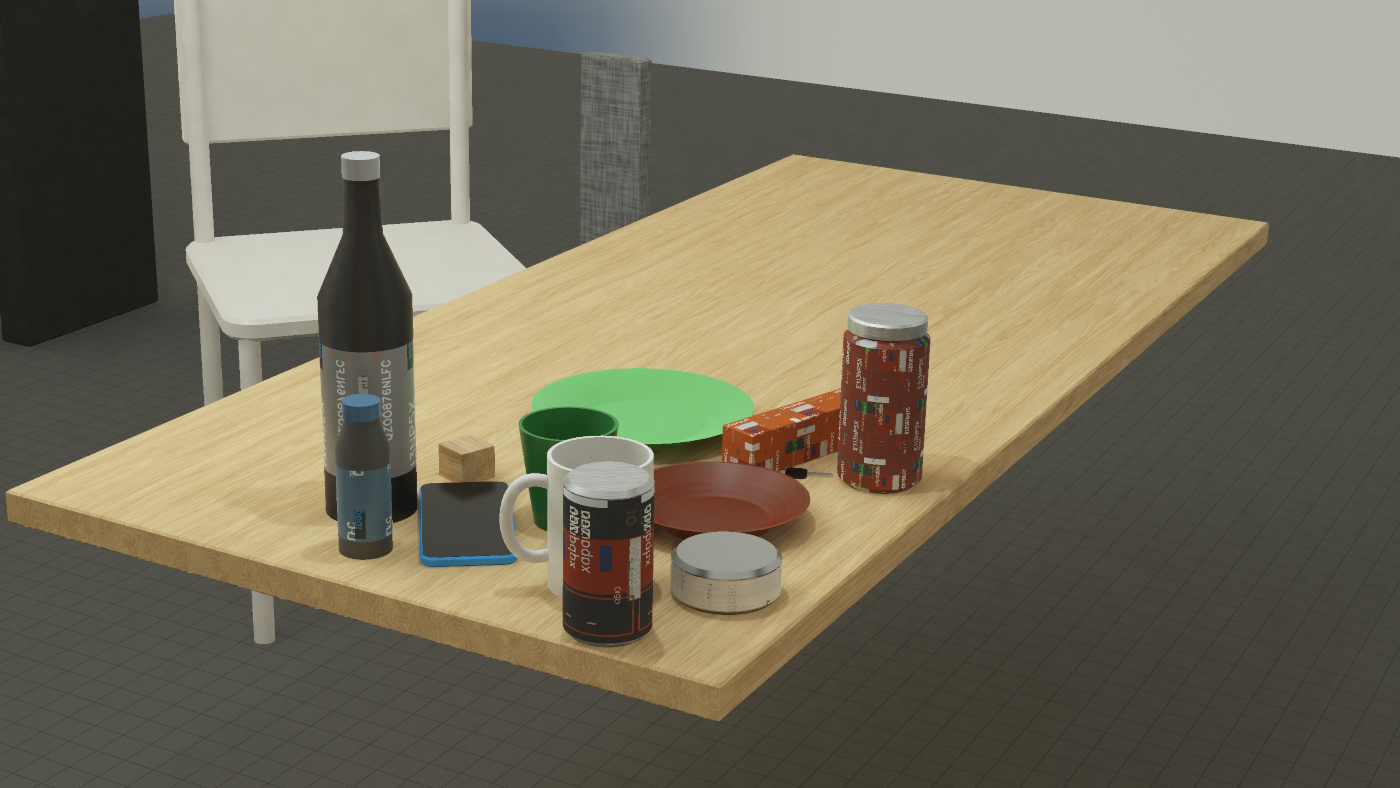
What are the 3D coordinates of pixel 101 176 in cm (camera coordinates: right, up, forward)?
(-116.0, 42.1, 409.5)

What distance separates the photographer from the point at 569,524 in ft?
4.960

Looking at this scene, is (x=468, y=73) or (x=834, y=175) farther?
(x=468, y=73)

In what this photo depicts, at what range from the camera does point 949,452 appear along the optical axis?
192.0 cm

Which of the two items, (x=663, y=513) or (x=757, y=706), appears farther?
(x=757, y=706)

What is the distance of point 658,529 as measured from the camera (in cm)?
173.9

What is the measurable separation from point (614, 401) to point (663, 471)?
22.6 centimetres

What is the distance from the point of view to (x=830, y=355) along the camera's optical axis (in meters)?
2.175

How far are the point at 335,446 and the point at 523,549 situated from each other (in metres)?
0.174

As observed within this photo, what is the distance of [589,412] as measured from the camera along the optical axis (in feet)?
5.764

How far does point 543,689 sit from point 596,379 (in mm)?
828

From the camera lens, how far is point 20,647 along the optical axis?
2.833 meters

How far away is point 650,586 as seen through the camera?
5.044 ft

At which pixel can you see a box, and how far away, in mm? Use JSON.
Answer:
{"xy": [785, 434], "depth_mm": 1859}

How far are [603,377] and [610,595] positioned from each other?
1.804ft

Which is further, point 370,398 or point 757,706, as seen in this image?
point 757,706

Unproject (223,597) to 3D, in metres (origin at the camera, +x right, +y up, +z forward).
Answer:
(-0.675, -0.288, 2.994)

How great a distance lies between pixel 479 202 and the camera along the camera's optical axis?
5117 mm
